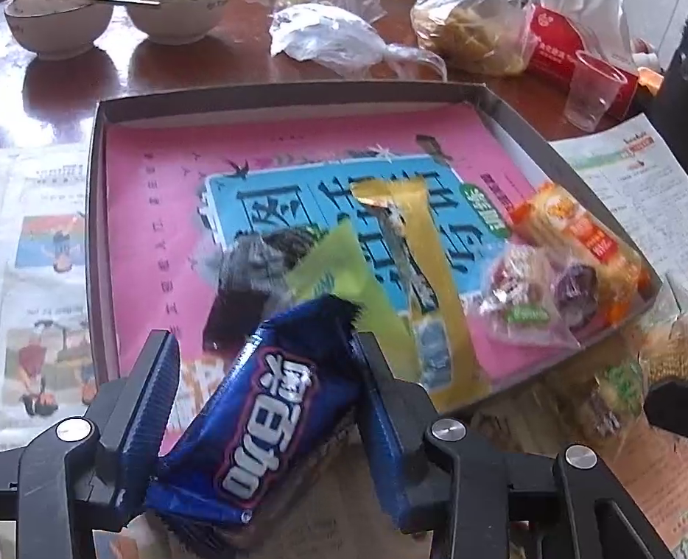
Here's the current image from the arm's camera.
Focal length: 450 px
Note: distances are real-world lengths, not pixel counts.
How far off is the spot at pixel [527, 249] from the spot at pixel [524, 421]? Round it. Roughly 0.09 m
How far off is the spot at pixel [268, 282] from the spot at pixel [283, 295]? Round it. Roughly 0.01 m
How far off is the spot at pixel [143, 382] from the spot at pixel [597, 279]? Round it. Roughly 0.23 m
the spot at pixel [268, 282] vs the spot at pixel [143, 382], which is further away The spot at pixel [268, 282]
